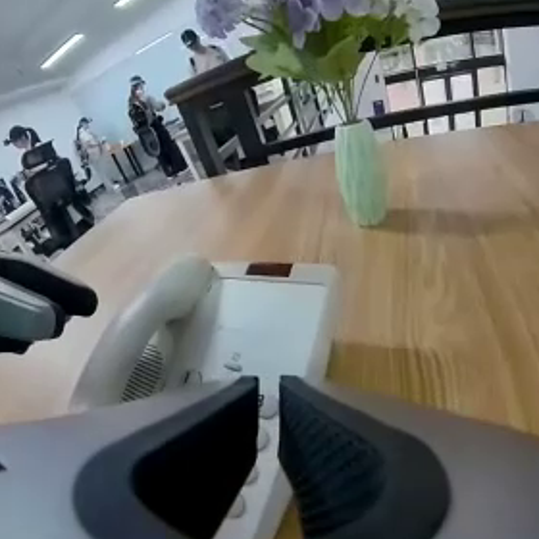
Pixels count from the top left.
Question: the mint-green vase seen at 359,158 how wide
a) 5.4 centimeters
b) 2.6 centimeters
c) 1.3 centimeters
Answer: a)

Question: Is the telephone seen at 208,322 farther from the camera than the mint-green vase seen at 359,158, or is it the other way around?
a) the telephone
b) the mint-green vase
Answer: b)

